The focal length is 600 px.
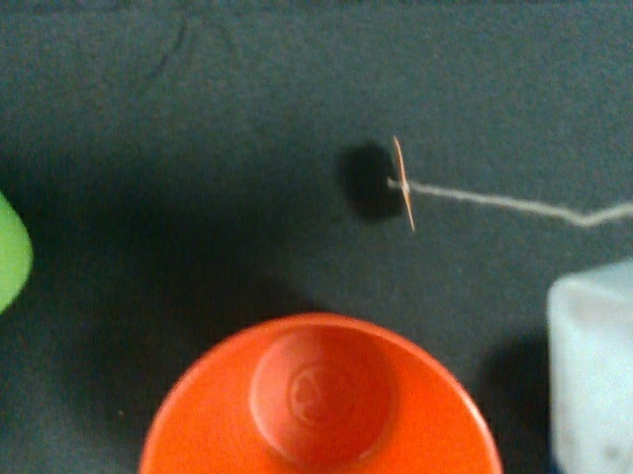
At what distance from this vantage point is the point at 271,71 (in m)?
0.212

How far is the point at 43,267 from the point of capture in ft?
0.703

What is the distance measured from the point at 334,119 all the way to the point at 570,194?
3.37 inches

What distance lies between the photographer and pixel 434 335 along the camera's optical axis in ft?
0.694

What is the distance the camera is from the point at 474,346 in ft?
0.693

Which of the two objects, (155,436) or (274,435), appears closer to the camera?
(155,436)

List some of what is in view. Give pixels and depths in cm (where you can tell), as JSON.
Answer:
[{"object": "tag", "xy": [405, 184], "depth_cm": 21.2}, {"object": "pale white block", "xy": [593, 366]}, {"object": "red cup", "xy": [321, 396], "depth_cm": 21.1}]

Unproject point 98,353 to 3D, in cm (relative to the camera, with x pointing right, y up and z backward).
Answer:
(-7.7, -4.1, -21.4)

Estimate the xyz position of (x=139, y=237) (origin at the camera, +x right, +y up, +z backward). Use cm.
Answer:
(-6.3, 0.0, -21.3)

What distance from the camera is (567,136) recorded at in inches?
8.27

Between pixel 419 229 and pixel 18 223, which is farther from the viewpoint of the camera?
pixel 419 229

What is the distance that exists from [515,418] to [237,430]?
0.315 feet

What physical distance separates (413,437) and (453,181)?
0.287 feet

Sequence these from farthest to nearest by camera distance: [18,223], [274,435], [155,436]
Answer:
[274,435]
[18,223]
[155,436]

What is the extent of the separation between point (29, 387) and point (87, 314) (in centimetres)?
3.3

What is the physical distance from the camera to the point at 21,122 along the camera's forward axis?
0.214 metres

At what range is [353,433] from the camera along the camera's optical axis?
21.0 cm

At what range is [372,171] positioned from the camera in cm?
21.2
